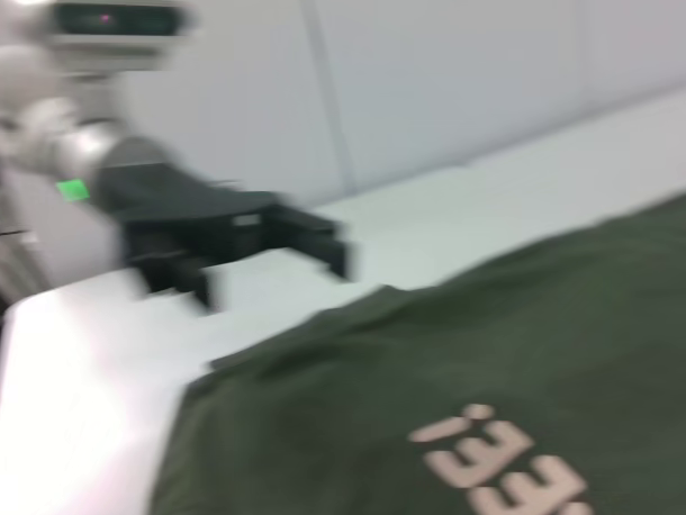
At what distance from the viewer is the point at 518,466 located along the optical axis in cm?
39.0

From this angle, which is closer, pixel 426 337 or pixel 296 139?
pixel 426 337

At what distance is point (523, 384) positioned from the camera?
0.456 meters

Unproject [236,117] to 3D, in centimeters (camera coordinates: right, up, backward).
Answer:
(-13.1, 17.3, -84.7)

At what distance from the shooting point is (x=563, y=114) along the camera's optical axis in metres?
1.005

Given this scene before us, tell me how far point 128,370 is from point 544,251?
0.389 metres

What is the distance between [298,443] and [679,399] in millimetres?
238

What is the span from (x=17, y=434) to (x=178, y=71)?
1.481 feet

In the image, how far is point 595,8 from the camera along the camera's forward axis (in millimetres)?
964

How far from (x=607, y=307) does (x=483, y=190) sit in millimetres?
326

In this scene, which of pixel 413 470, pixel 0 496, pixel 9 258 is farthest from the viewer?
pixel 9 258

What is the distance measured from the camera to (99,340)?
0.655 m

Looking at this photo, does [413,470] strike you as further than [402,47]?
No

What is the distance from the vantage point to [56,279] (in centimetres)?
84.5

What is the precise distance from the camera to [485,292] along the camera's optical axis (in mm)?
579

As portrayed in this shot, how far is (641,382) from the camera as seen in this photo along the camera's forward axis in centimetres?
43.6

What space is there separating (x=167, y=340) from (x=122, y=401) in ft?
0.303

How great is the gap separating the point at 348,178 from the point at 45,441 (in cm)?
52.9

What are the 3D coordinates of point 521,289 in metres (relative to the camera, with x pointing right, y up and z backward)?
(0.151, -0.027, -0.577)

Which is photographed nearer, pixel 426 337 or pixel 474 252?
pixel 426 337

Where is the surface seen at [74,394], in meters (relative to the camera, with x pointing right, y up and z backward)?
(-0.223, -0.114, -0.572)

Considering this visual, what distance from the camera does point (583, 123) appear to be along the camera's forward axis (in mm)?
998

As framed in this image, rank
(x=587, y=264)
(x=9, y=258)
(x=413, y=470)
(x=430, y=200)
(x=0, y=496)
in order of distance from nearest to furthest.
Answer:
(x=413, y=470), (x=0, y=496), (x=587, y=264), (x=430, y=200), (x=9, y=258)
